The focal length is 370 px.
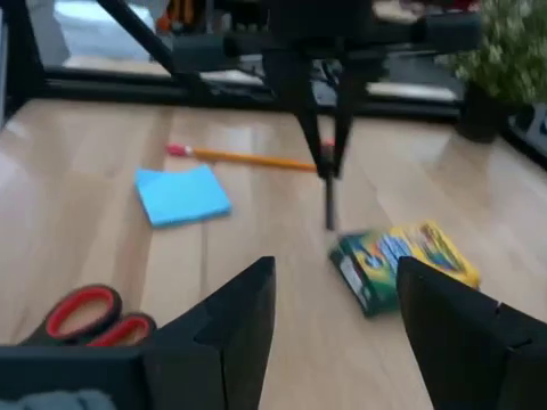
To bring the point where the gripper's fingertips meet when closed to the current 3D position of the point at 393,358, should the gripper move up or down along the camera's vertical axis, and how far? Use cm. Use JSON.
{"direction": "down", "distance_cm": 8.9}

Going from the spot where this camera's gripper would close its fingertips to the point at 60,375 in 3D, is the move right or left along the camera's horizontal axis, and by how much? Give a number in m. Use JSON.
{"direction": "left", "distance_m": 0.039}

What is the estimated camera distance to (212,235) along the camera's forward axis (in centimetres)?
33.7

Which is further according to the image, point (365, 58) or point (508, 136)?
point (508, 136)

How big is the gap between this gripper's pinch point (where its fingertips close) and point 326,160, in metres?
0.152

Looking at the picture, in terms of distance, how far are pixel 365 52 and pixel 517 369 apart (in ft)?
0.679

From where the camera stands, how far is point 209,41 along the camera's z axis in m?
0.226

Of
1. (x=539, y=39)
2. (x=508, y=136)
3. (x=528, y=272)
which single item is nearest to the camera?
(x=528, y=272)

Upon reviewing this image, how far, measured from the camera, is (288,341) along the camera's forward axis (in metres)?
0.257

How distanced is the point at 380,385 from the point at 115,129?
16.31 inches

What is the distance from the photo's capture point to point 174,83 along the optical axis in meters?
0.548

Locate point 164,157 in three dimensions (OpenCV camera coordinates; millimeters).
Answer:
(-123, -54, 432)

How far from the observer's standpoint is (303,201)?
1.292ft

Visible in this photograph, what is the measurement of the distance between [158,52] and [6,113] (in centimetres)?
19.5

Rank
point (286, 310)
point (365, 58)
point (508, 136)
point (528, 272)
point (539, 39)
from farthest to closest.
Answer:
1. point (508, 136)
2. point (539, 39)
3. point (528, 272)
4. point (286, 310)
5. point (365, 58)

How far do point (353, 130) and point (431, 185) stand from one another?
15.4 centimetres

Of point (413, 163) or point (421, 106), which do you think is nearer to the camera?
point (413, 163)

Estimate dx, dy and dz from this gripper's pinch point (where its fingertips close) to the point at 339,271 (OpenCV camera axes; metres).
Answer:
(0.038, 0.038, 0.207)

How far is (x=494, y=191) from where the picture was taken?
45.5 cm

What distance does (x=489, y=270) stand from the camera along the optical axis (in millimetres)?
336

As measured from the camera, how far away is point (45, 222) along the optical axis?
32.7cm

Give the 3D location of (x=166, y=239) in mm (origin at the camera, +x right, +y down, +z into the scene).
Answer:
(-91, 30, 325)

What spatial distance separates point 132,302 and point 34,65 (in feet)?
1.280

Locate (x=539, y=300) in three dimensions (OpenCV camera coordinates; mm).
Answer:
(238, 85, 311)

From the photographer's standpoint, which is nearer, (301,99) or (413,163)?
(301,99)

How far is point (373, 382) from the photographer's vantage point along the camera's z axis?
0.238 m

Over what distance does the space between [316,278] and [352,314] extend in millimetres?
43
